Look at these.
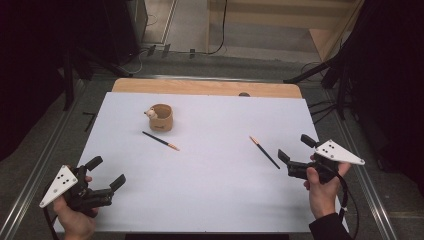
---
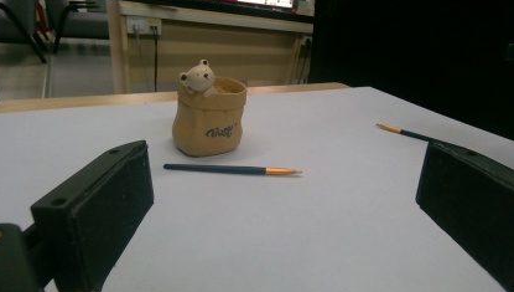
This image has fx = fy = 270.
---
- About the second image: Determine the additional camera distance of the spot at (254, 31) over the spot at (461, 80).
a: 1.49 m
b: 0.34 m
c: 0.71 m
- c: 0.71 m
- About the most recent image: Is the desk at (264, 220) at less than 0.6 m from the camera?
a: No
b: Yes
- b: Yes
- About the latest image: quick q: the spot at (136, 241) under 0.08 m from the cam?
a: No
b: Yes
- a: No
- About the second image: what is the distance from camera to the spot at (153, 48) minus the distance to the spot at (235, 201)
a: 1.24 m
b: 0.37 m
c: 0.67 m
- a: 1.24 m
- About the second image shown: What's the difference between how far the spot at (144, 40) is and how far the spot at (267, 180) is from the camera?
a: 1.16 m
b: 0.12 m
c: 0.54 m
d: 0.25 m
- a: 1.16 m
